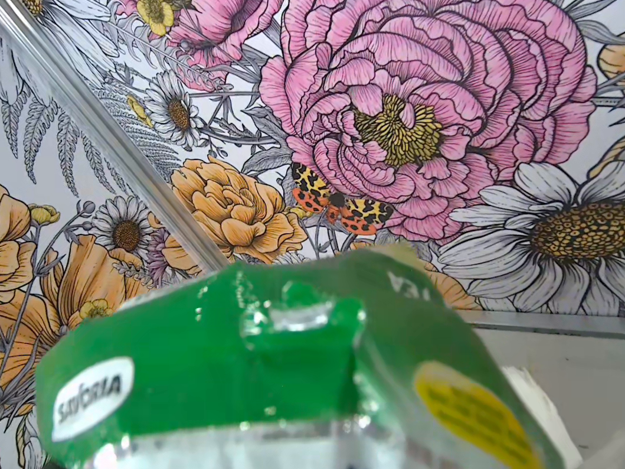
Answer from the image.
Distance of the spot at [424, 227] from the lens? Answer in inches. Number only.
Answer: 22.0
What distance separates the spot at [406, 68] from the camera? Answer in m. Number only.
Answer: 0.415
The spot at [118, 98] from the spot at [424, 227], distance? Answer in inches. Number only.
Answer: 20.6
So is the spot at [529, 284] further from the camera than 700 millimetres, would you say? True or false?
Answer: false
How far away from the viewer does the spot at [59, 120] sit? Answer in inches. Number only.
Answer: 24.3
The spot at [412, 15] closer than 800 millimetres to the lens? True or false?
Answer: true
